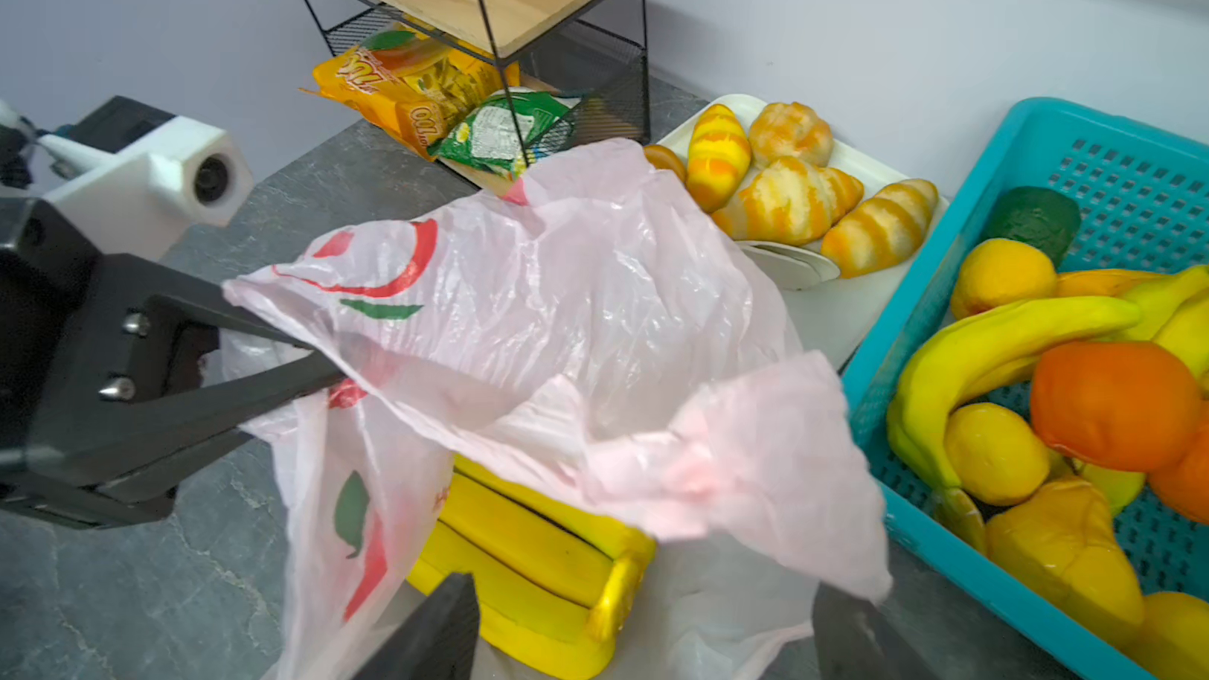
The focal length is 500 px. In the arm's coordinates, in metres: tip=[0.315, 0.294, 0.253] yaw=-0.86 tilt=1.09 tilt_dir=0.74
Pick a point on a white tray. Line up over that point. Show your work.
White tray: at (838, 308)
Spot straight below the gripper: (662, 666)
Error right in the picture ≈ 0.150 m
Error up in the picture ≈ 0.227 m
Picture right, in the arm's axes = (cos(yaw), sin(yaw)) = (cos(-0.86), sin(-0.86)) = (0.652, -0.758)
Picture up, in the arm's axes = (-sin(yaw), cos(yaw)) = (0.758, 0.652)
Move = error right · picture right + error up · picture up = 0.150 · (0.652, -0.758) + 0.227 · (0.758, 0.652) = (0.270, 0.034) m
Goal = tip + move = (0.315, 0.294) + (0.270, 0.034) = (0.585, 0.328) m
Length of the move = √(0.270² + 0.034²) = 0.272 m
Lined up to begin with (within 0.02 m)? 0.272 ≥ 0.02, so no
